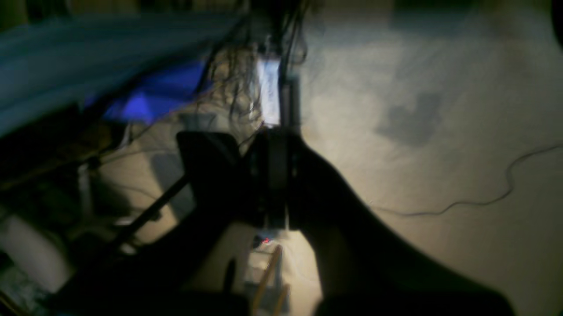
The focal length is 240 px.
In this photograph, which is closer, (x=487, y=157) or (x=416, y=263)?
(x=416, y=263)

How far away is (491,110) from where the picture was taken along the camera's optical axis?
10.19 inches

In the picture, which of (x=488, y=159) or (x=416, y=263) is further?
(x=488, y=159)

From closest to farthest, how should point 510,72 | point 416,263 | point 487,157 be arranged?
point 416,263, point 510,72, point 487,157

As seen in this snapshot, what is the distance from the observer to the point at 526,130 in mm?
257

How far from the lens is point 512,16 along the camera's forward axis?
21.8 cm

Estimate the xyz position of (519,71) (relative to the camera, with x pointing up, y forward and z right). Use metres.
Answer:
(0.087, 0.236, 0.236)

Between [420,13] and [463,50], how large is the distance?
58mm

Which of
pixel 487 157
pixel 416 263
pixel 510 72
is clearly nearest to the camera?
pixel 416 263

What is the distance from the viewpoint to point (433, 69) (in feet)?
0.847

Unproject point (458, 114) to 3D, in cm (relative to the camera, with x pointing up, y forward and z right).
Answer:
(5.0, 27.1, 20.0)

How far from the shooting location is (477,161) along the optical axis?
0.289 meters

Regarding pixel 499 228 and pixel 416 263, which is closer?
pixel 416 263

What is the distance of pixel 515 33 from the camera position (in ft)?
0.732

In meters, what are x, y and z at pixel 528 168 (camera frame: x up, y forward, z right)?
(-0.011, 0.274, 0.285)

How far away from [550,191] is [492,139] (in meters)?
0.098

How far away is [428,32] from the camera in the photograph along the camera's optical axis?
24.3cm

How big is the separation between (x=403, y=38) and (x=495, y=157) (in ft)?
0.582

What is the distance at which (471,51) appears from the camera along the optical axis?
9.45 inches

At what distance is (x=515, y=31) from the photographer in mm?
223

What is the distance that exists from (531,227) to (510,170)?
9.4 centimetres

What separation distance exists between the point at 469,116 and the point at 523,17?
9.9cm
